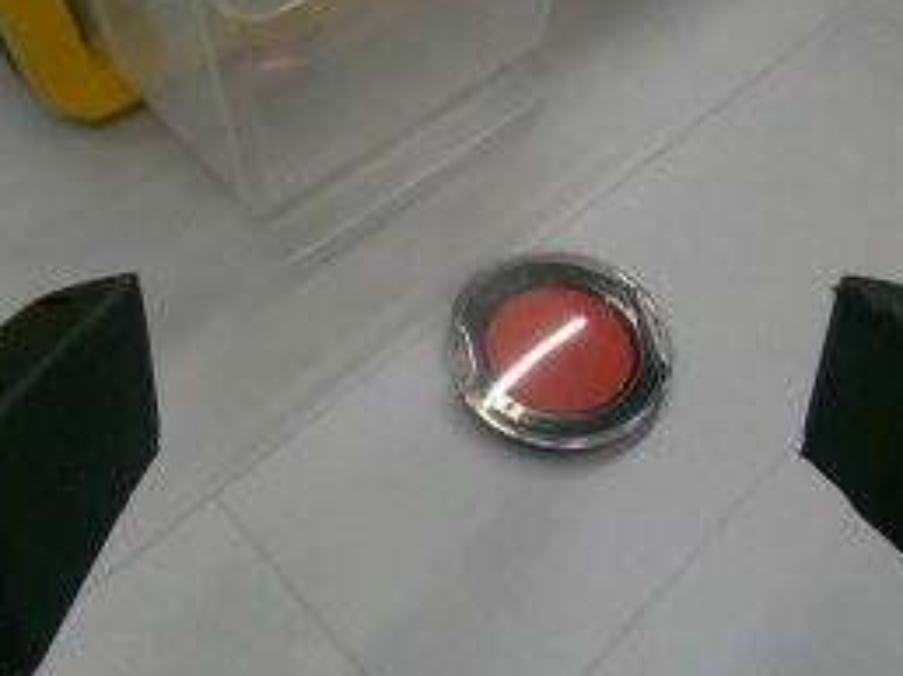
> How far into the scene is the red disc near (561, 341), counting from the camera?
8.3 inches
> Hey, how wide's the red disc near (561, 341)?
1.6 inches
